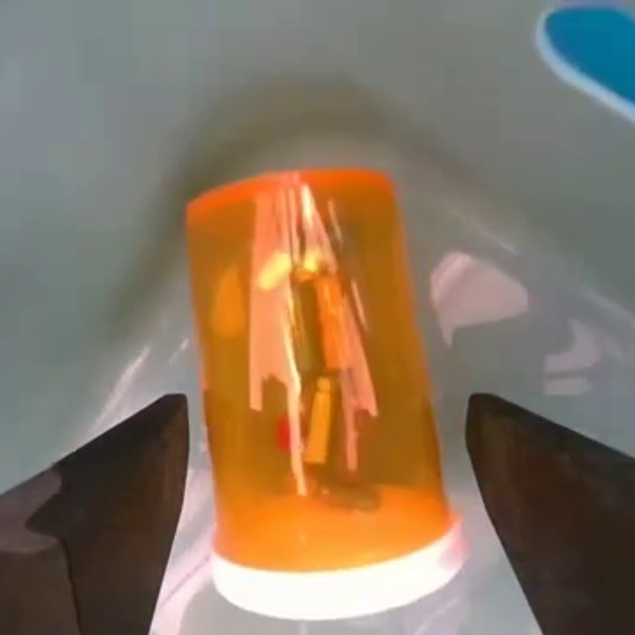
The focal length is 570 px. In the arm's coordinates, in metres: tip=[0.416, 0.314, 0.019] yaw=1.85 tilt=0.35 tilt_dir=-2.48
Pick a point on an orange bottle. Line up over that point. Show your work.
Orange bottle: pixel (316, 381)
Where the gripper would land: (330, 422)
Error right in the image ≈ -0.001 m
Error up in the image ≈ 0.010 m
Image right, in the arm's axes = (cos(yaw), sin(yaw)) = (cos(1.85), sin(1.85)) = (-0.276, 0.961)
Image up, in the arm's axes = (-sin(yaw), cos(yaw)) = (-0.961, -0.276)
Move = error right · image right + error up · image up = -0.001 · (-0.276, 0.961) + 0.010 · (-0.961, -0.276) = (-0.009, -0.004) m
Goal = tip + move = (0.416, 0.314) + (-0.009, -0.004) = (0.407, 0.310) m
Length of the move = √((-0.009)² + (-0.004)²) = 0.010 m
Lined up before moving (within 0.02 m)? 0.010 < 0.02, so yes
